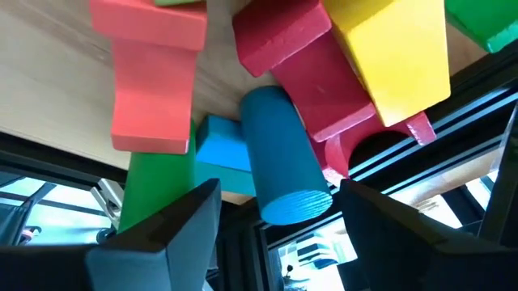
I want to know how far the blue cylinder at (284, 158) is from the camera.
A) 10.4 centimeters
B) 36.7 centimeters
C) 19.5 centimeters
D) 69.0 centimeters
A) 10.4 centimeters

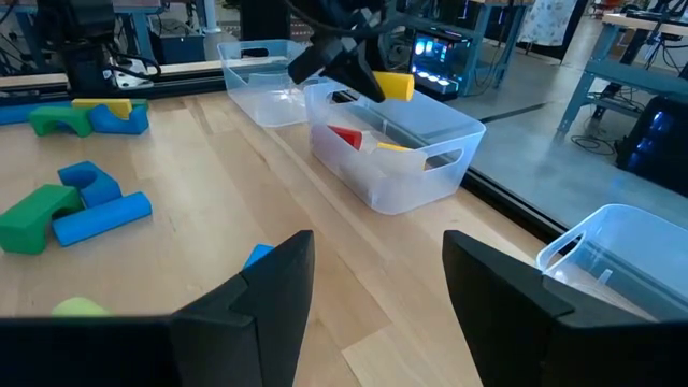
I want to know how far the yellow cylinder block is from the camera.
A) 40.4 centimeters
B) 75.3 centimeters
A) 40.4 centimeters

